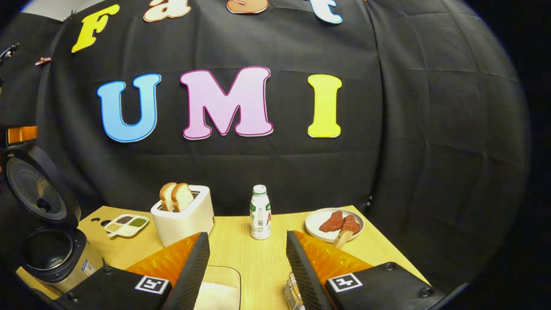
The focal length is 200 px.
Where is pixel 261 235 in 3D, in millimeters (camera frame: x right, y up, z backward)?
(-36, -286, -552)

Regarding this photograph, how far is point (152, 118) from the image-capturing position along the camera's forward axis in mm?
658

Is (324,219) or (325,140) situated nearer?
(324,219)

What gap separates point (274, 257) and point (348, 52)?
1.025 metres

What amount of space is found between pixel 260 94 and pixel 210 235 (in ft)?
2.066

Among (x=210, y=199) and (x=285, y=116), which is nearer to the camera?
(x=210, y=199)

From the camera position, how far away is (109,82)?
565 mm

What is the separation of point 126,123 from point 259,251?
773 millimetres

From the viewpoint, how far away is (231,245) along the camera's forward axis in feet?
1.705

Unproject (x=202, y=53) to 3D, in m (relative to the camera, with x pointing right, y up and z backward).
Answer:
(-0.291, 0.485, -0.657)

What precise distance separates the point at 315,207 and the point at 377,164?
43.0 cm

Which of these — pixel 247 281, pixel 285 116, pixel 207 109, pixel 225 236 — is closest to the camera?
pixel 247 281

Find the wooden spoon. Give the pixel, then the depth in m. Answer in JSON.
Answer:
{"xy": [340, 238], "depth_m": 0.318}

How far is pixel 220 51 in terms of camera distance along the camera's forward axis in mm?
672

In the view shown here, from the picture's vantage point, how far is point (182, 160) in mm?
721

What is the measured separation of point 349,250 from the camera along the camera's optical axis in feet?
1.543

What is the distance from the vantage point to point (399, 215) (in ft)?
2.665

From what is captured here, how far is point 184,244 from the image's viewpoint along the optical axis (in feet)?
0.376
